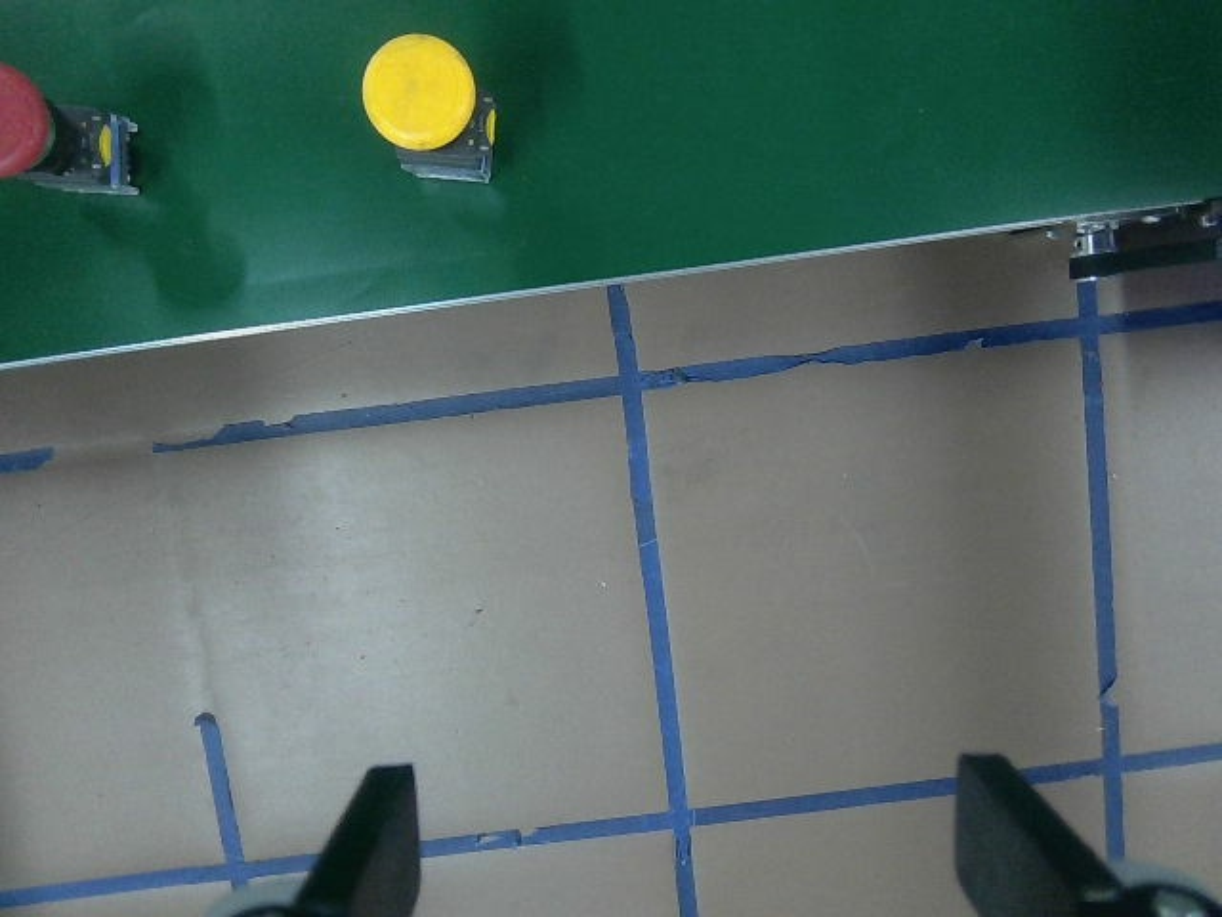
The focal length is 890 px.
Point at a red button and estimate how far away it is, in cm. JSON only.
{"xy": [14, 119], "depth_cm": 31.2}
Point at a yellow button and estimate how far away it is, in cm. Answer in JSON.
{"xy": [421, 92], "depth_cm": 32.5}
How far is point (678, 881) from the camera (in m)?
0.49
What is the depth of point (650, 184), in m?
0.37
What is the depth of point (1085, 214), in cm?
37.5
